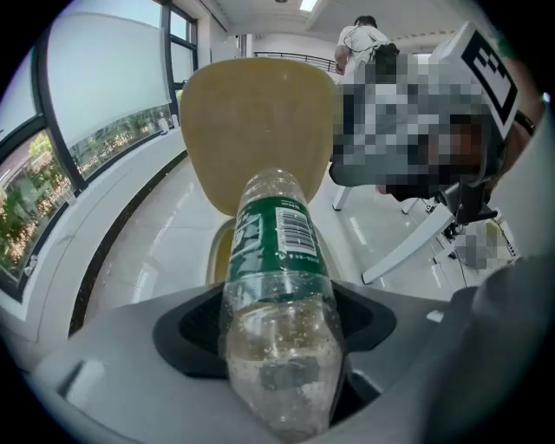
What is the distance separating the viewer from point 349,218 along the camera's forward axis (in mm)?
842

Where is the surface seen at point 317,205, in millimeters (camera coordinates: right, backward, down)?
(300, -908, -104)

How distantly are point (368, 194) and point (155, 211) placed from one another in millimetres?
1820

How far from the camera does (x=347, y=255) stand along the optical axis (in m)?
0.65

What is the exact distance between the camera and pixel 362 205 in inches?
37.07

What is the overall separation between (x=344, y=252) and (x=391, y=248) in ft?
1.21

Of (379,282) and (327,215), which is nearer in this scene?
(379,282)

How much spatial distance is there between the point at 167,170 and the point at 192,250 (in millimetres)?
1174

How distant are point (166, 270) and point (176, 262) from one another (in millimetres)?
69

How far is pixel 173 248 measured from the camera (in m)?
0.62

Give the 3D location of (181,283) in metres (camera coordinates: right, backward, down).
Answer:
(-0.452, -0.512, 0.302)

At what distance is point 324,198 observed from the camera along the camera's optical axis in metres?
0.97

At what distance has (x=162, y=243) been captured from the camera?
2.087ft

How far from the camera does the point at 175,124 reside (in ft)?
4.41

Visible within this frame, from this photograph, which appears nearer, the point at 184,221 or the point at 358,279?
the point at 358,279

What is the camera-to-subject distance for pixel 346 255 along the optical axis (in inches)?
25.75

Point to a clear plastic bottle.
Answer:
(275, 268)
